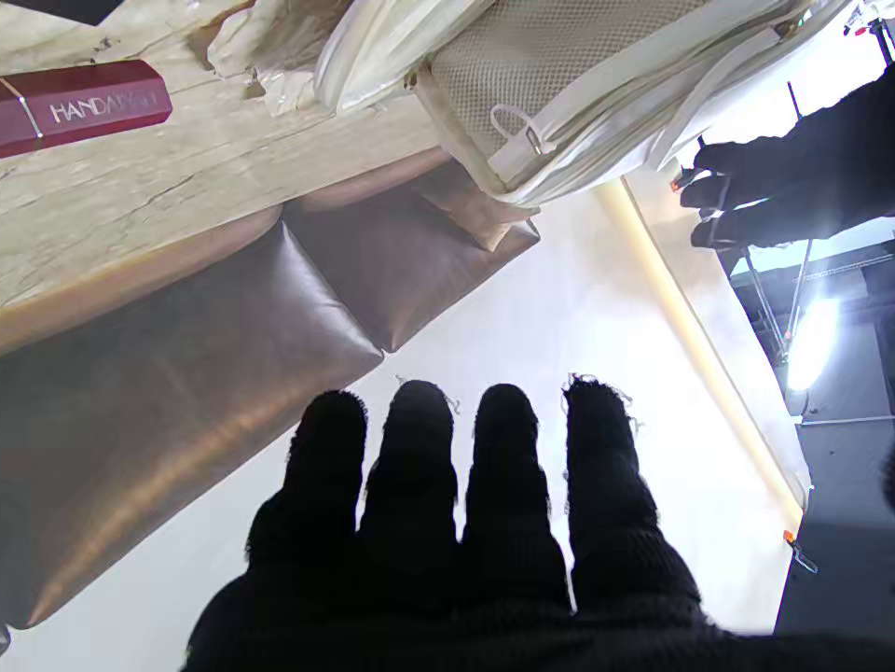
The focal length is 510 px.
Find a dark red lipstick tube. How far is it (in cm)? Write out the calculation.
Location: (22, 113)
Endpoints: (22, 74), (32, 151)
Size in the image = √((32 − 22)² + (151 − 74)²) = 78 px
Physical size ≈ 2.6 cm
Depth = focal length × physical size / size in the image = 510 × 2.6 / 78 = 17.0 cm
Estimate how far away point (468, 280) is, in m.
0.77
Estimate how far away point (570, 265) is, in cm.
95.7
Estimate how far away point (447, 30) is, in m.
0.26
